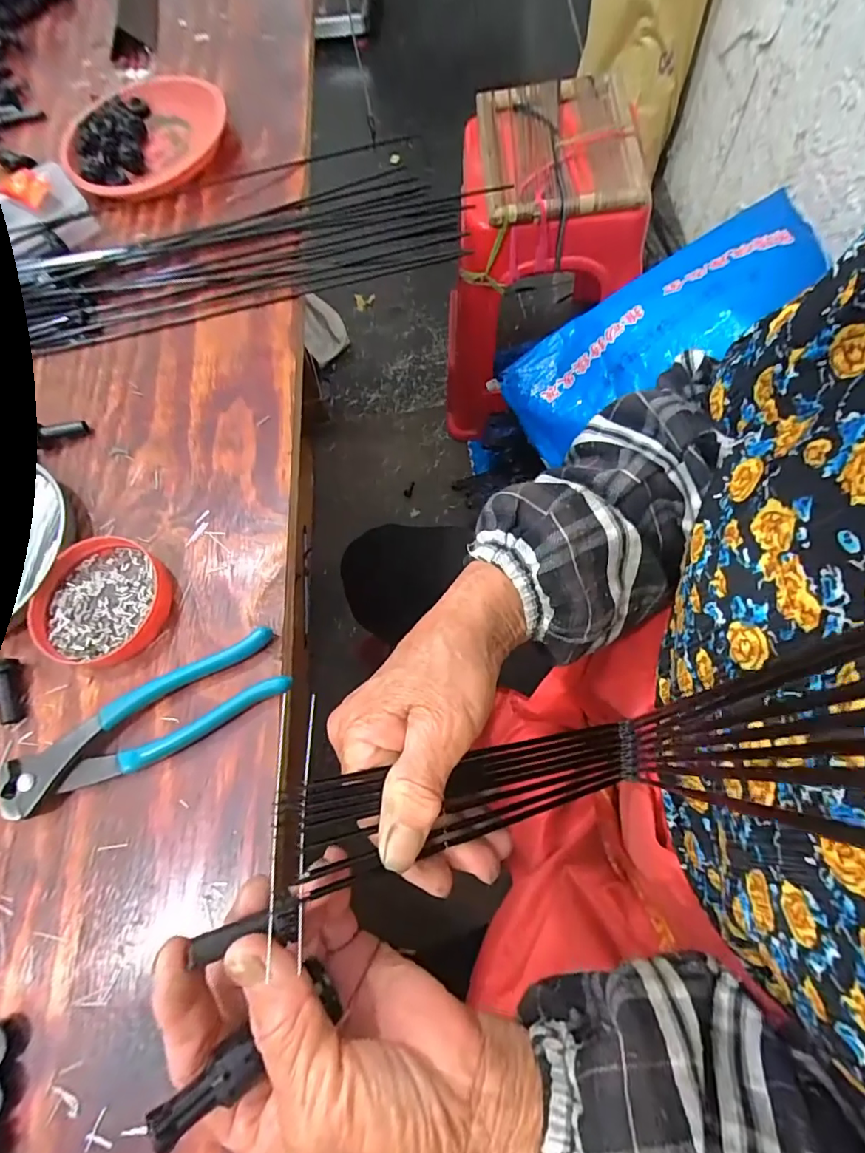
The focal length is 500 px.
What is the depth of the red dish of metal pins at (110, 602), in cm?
31.0
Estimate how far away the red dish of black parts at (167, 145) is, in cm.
46.1
